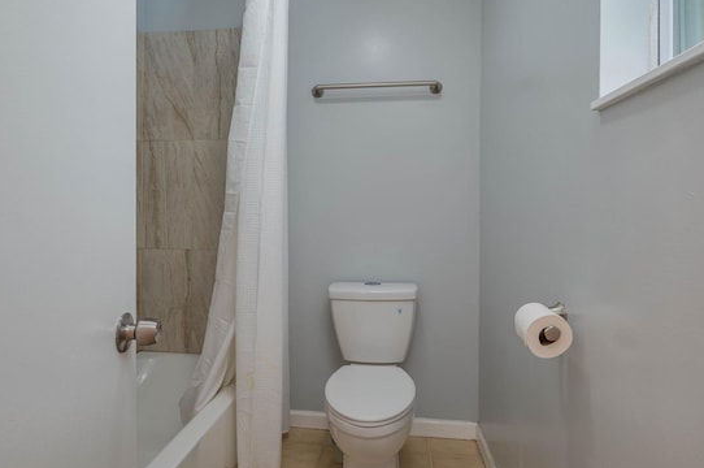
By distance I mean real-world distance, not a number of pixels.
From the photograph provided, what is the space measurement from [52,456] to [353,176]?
1.53 meters

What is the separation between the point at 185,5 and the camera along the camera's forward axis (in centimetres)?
188

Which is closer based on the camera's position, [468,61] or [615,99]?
[615,99]

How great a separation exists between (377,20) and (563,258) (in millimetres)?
1478

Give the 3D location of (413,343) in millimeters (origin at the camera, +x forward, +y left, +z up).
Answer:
(1888, -305, -544)

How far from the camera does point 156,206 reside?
186 cm

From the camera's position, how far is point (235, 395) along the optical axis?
4.95 feet

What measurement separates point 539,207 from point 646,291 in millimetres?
472

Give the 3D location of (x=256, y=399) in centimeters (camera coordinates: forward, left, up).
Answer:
(144, 37, -63)

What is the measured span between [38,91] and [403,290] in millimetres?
1472

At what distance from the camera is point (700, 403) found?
0.53 m

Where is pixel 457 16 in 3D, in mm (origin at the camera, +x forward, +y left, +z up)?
(1776, -514, 1061)

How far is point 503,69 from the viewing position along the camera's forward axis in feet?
4.67

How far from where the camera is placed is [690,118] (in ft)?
1.75

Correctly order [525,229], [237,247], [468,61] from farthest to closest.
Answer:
[468,61], [237,247], [525,229]

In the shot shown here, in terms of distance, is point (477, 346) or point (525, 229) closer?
point (525, 229)

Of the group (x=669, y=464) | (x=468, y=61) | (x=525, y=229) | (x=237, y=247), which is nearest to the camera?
(x=669, y=464)

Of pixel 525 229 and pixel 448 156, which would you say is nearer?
pixel 525 229

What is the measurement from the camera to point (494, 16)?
1.55m

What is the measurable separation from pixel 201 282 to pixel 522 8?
70.0 inches

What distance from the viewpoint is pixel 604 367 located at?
0.75 metres

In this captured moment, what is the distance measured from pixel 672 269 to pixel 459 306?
131 centimetres

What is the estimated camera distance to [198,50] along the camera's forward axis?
1.80 metres
